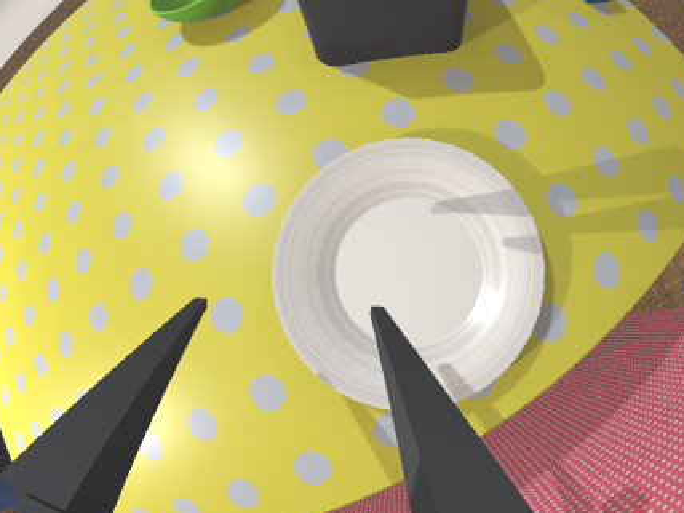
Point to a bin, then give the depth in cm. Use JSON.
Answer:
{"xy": [381, 0], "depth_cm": 17.3}

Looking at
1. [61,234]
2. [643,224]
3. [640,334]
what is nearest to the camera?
[643,224]

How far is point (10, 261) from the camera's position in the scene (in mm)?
263

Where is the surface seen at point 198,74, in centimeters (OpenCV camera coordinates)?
(-12.8, -16.5, 25.7)

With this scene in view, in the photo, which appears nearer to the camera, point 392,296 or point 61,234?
point 392,296

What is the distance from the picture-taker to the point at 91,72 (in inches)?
11.69

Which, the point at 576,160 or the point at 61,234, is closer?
the point at 576,160

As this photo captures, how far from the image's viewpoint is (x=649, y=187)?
7.08 inches

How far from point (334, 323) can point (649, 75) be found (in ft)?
1.181

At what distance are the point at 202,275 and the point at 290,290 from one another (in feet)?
0.236

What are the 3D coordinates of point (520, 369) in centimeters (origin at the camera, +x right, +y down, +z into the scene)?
(10.7, 6.8, 17.7)

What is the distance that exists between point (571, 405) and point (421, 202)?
498mm

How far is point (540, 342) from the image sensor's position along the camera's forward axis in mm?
178

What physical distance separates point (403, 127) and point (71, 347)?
330mm

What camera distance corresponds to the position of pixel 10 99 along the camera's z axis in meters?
0.349

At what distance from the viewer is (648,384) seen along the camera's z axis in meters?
0.316

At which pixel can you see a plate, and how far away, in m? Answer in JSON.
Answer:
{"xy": [408, 261], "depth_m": 0.196}

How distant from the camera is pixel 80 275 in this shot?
0.779 feet

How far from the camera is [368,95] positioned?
0.225 metres
